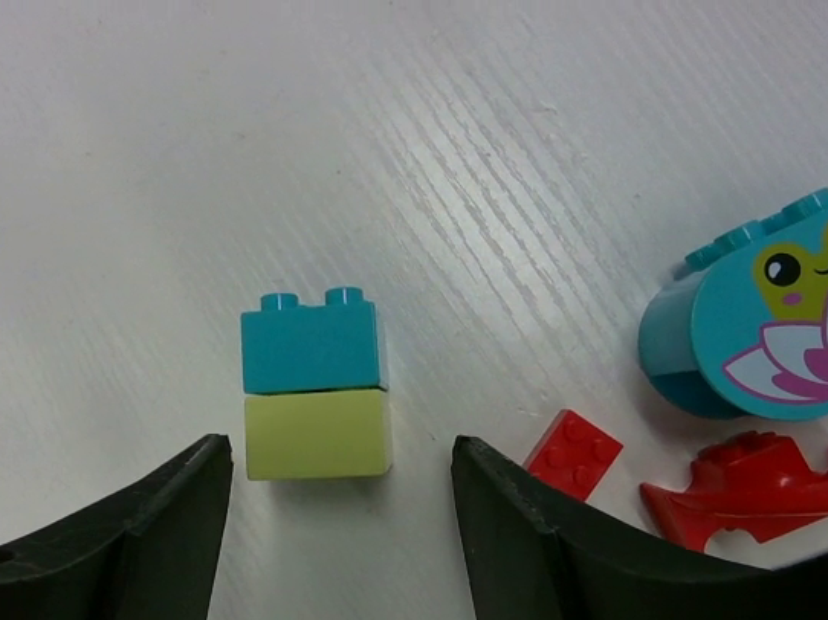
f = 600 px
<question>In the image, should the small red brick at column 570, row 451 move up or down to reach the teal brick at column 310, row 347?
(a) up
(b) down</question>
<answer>(a) up</answer>
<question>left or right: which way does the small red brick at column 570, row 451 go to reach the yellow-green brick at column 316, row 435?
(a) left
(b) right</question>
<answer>(a) left</answer>
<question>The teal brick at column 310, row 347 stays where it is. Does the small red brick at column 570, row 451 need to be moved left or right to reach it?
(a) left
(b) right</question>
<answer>(a) left</answer>
